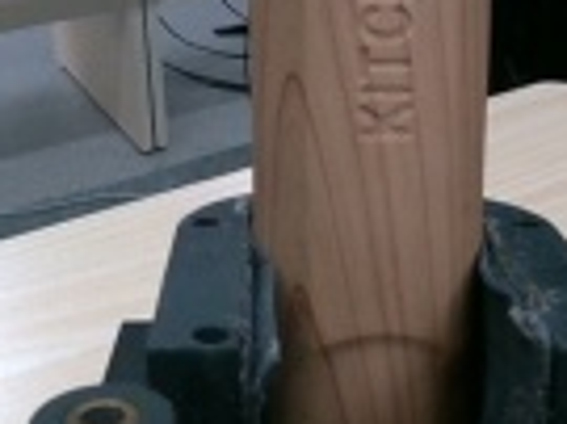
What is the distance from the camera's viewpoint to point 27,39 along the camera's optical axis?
2.515 meters

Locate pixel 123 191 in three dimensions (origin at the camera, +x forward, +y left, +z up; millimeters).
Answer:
(1890, 330, 44)

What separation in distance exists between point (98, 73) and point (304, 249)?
207.7 cm

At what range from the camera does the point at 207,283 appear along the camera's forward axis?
0.089 metres

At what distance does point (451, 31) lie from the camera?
0.293 ft

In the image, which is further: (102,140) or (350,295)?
(102,140)

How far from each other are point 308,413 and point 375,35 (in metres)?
0.038

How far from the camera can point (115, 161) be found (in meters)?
1.986

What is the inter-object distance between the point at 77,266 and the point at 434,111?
0.468 metres

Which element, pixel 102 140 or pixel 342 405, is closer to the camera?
pixel 342 405

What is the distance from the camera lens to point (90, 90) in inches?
86.77

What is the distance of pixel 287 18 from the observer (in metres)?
0.090

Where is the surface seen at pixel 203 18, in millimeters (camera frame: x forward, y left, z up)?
(2606, 228, 552)

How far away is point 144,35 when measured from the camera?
1.831 metres

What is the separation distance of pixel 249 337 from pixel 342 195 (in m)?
0.018

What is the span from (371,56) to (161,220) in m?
0.498

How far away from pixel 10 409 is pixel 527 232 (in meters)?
0.385

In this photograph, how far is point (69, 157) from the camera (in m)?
1.992

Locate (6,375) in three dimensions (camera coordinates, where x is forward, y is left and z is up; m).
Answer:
(0.461, 0.140, -0.083)

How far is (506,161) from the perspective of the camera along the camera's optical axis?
62.8cm

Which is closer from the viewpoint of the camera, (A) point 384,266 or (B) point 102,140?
(A) point 384,266
